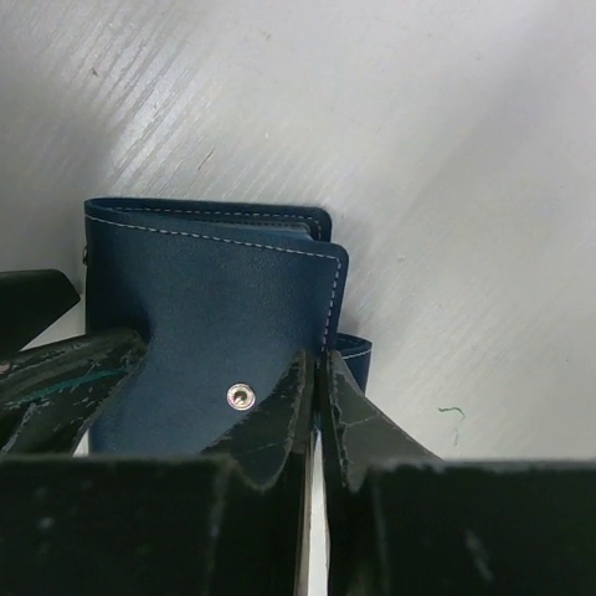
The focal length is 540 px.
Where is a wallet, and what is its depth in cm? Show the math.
Location: (216, 276)
Edge pixels: (87, 327), (337, 324)
Size in the image = sqrt((337 - 87)^2 + (327 - 324)^2) = 250 px
Real size ≈ 7.7 cm
Depth = focal length * real size / size in the image = 540 * 7.7 / 250 = 16.6 cm
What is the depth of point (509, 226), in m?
0.178
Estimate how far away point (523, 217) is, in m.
0.177
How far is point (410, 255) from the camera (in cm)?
17.8
